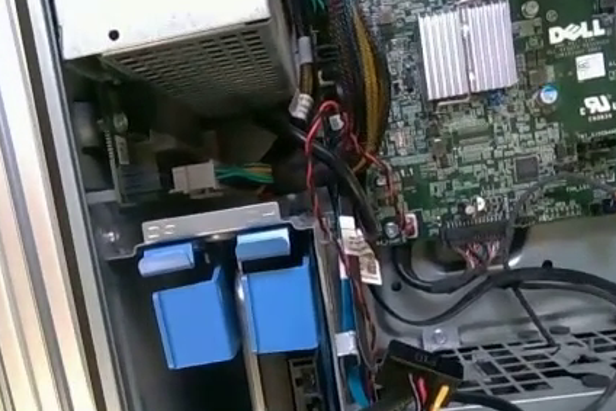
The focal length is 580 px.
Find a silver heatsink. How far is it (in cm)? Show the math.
Pixel: (468, 47)
Opposite edges: (423, 56), (513, 43)
Span in pixels = sqrt((513 - 423)**2 + (56 - 43)**2) = 91 px
Real span ~ 4.4 cm
Depth = focal length * real span / span in pixels = 580 * 4.4 / 91 = 28.0 cm
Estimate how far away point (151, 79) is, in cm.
20.5
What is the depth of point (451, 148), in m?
0.298
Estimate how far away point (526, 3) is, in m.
0.285
